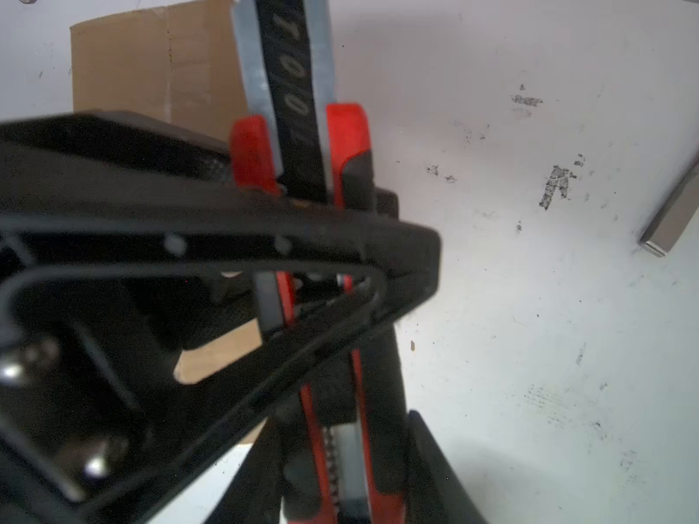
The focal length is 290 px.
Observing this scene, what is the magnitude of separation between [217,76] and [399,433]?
0.184 meters

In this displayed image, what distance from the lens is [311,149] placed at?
0.066m

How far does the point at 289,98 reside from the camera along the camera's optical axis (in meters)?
0.064

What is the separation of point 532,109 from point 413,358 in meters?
0.277

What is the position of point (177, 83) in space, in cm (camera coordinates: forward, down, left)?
(16.3, -9.5, 9.7)

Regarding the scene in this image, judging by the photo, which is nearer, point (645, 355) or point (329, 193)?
point (329, 193)

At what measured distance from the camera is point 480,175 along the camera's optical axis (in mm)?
313

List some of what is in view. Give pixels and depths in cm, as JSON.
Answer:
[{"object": "knife", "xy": [294, 104], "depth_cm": 6.4}]

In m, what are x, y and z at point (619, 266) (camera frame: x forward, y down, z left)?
(0.297, 0.004, -0.269)

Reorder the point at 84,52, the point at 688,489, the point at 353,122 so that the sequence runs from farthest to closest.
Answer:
1. the point at 688,489
2. the point at 84,52
3. the point at 353,122

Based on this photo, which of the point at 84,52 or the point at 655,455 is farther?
the point at 655,455

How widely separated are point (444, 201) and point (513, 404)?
20.2 centimetres

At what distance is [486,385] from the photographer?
11.74 inches

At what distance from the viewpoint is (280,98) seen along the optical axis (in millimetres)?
64

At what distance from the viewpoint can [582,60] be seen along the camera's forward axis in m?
0.314

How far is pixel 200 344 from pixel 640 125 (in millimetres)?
436

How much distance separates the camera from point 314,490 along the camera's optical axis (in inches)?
2.54

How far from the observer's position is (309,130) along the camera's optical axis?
0.215ft
